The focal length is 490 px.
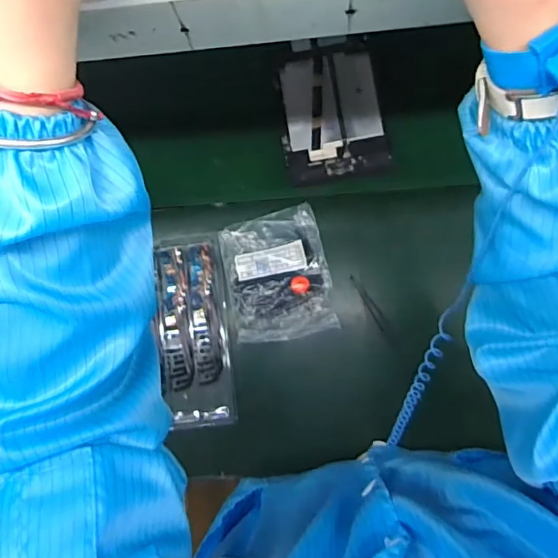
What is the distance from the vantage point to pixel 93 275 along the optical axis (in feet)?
0.826

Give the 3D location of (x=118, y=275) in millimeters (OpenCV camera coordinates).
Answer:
(-87, -2, 264)

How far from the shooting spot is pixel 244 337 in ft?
2.269

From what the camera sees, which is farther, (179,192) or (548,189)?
(179,192)

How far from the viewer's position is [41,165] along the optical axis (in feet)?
0.662

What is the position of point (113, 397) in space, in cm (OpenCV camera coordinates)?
(-10.0, 7.1, 29.3)

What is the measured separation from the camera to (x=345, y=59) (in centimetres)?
70.9

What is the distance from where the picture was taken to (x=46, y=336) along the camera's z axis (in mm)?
242

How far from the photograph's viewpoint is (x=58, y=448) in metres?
0.249

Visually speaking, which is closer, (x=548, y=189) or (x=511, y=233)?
(x=548, y=189)

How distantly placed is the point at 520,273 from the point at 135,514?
24.7 centimetres

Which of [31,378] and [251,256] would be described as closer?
[31,378]

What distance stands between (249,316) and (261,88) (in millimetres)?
341

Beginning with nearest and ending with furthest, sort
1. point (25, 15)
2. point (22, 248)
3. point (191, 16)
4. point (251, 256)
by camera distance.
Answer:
point (25, 15)
point (22, 248)
point (191, 16)
point (251, 256)

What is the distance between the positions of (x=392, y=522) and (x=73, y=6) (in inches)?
13.08

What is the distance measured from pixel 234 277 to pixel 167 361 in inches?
6.04

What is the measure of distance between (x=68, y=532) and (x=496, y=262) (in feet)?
0.881

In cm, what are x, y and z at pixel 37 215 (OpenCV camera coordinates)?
(-9.7, -2.6, 19.6)

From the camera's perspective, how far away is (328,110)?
0.704m

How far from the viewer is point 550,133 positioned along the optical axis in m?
0.226

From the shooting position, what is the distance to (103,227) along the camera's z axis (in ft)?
0.828

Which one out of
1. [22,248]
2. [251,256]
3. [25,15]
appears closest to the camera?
[25,15]

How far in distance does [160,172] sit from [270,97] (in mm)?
200
